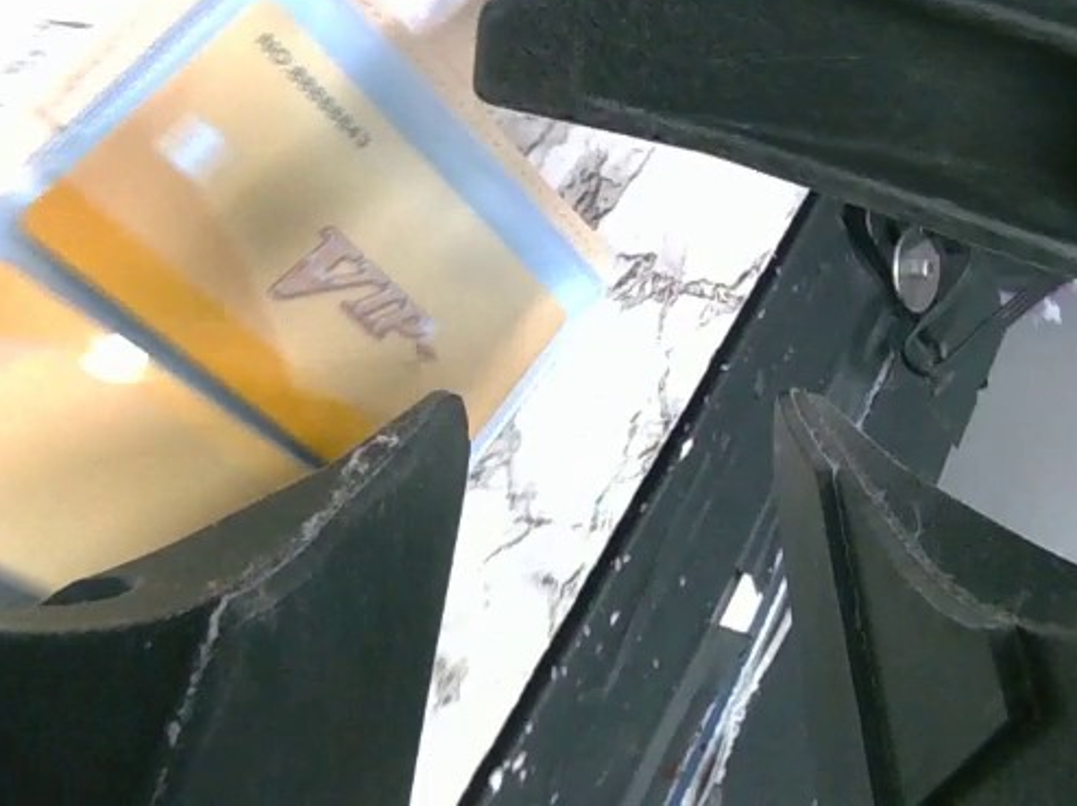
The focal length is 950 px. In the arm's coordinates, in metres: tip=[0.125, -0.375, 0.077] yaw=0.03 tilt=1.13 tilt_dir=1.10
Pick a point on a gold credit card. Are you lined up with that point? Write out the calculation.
Gold credit card: at (22, 445)
Spot straight below the gripper: (405, 395)
Offset right in the image ≈ -0.067 m
Offset up in the image ≈ -0.004 m
Image right, in the arm's axes = (cos(yaw), sin(yaw)) = (cos(0.03), sin(0.03)) = (1.000, 0.030)
Image up, in the arm's axes = (-sin(yaw), cos(yaw)) = (-0.030, 1.000)
Move = offset right × image right + offset up × image up = -0.067 × (1.000, 0.030) + (-0.004) × (-0.030, 1.000) = (-0.067, -0.006) m
New position = tip + move = (0.125, -0.375) + (-0.067, -0.006) = (0.058, -0.381) m
Distance to move = √((-0.067)² + (-0.006)²) = 0.067 m
Lined up (within 0.02 m)? 0.067 ≥ 0.02, so no
